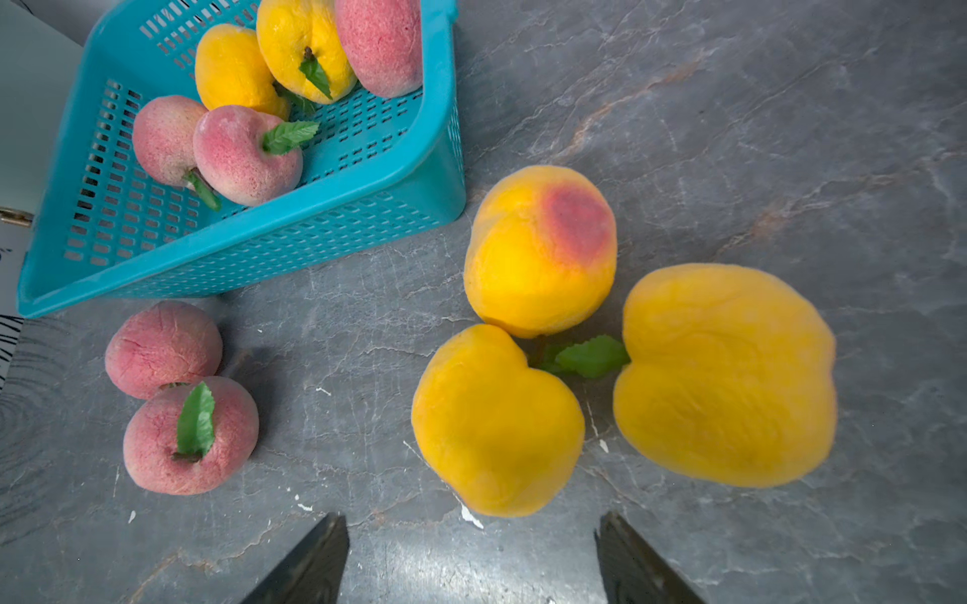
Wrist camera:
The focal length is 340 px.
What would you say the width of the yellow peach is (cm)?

approximately 7.5 cm

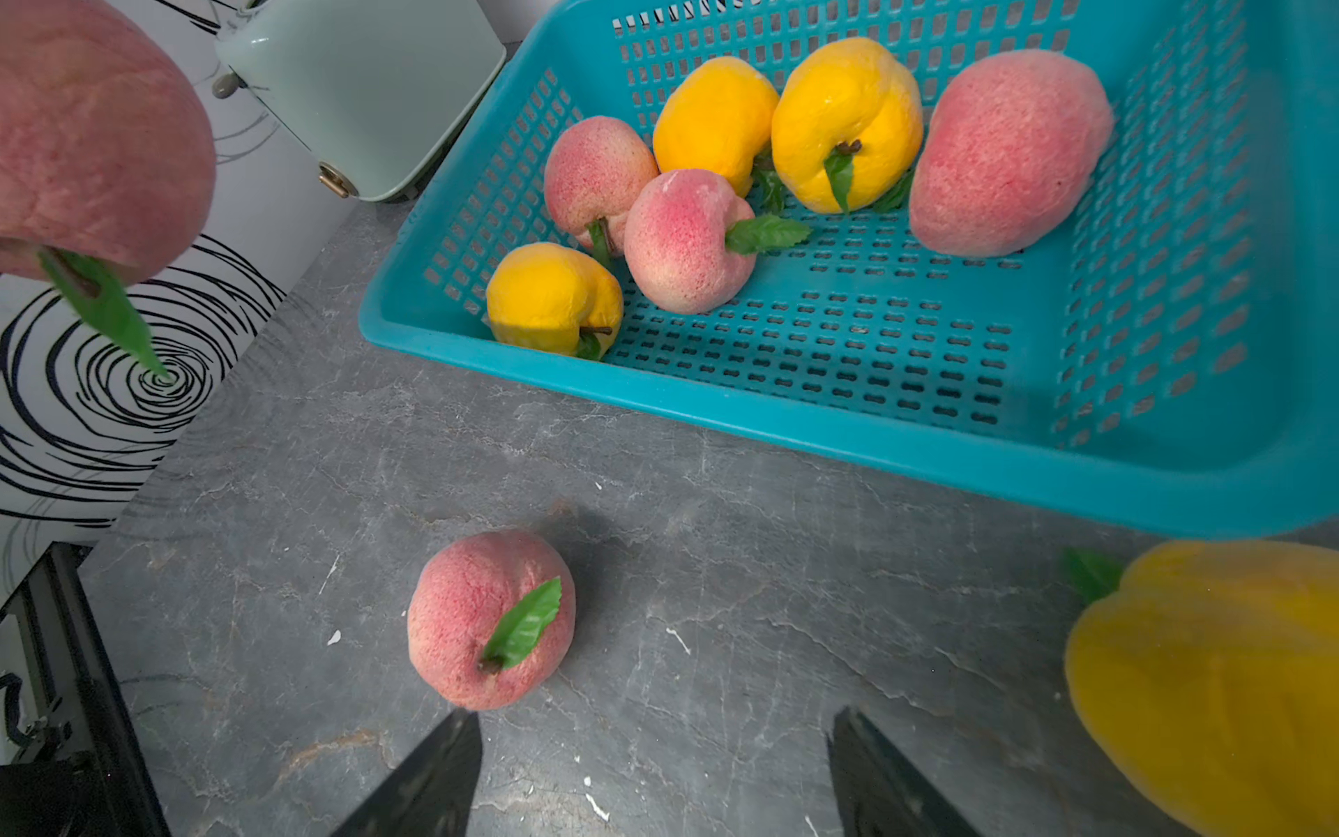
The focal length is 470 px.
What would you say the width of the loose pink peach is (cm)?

approximately 7.1 cm

